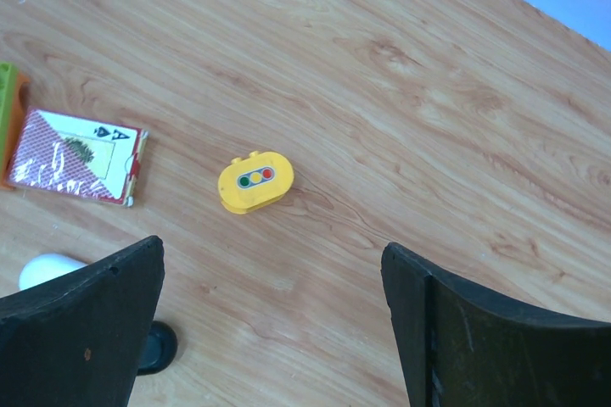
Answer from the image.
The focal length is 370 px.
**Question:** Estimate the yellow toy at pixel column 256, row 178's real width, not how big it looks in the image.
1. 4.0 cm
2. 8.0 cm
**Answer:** 1.

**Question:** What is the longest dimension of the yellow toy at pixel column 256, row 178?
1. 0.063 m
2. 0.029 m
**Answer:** 1.

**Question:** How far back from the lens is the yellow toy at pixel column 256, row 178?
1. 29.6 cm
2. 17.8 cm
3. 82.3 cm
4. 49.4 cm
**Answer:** 1.

